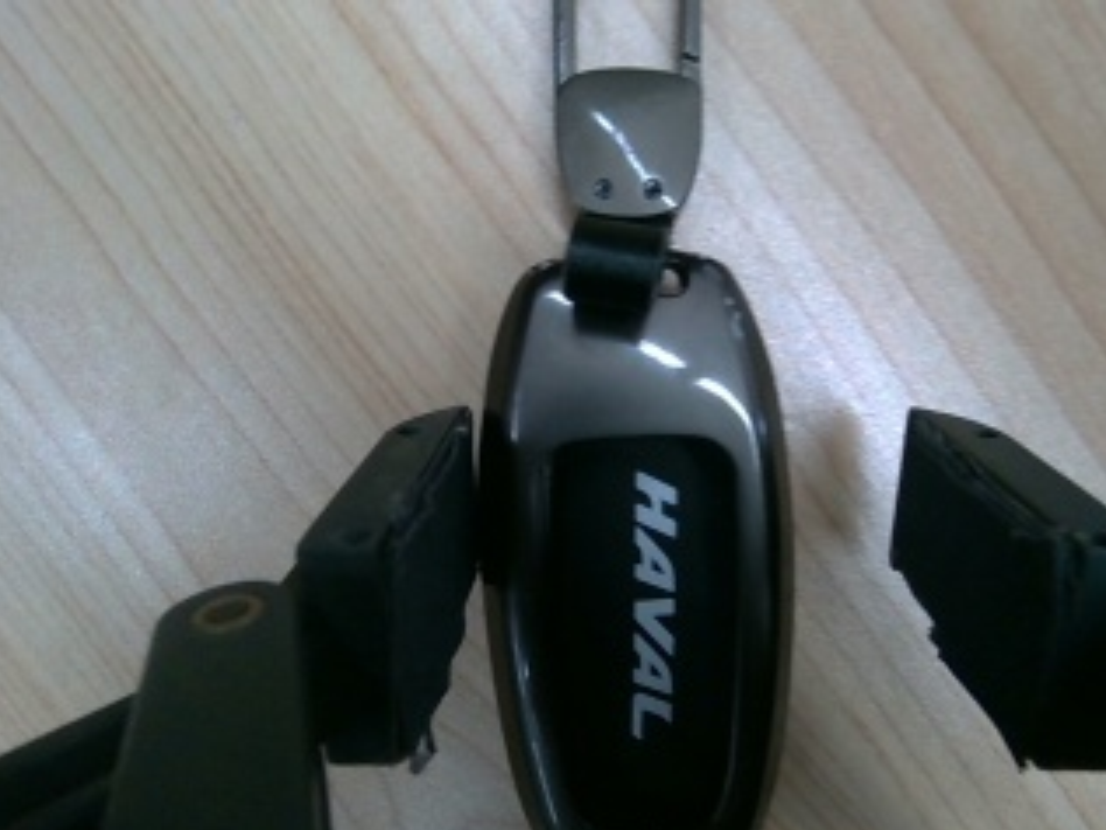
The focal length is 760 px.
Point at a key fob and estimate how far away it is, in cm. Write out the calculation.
Position in the image: (635, 544)
Endpoints: (481, 544), (789, 544)
Apparent size = 789 - 481 = 308 px
Physical size ≈ 3.9 cm
Distance from the camera = focal length × physical size / apparent size = 760 × 3.9 / 308 = 9.6 cm
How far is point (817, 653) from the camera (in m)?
0.117
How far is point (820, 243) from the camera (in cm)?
11.5
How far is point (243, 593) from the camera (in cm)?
6.7
